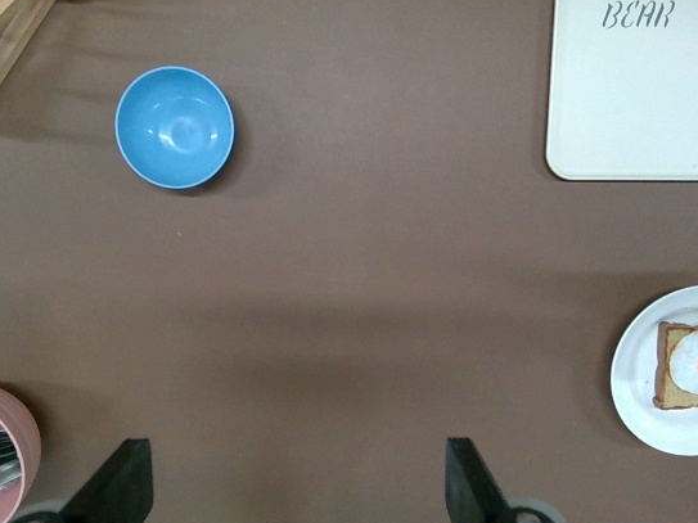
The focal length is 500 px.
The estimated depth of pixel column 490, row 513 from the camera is 11.4 cm.
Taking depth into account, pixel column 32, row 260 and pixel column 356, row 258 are 41.7 cm apart.
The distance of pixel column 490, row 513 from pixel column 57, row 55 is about 68.4 cm.
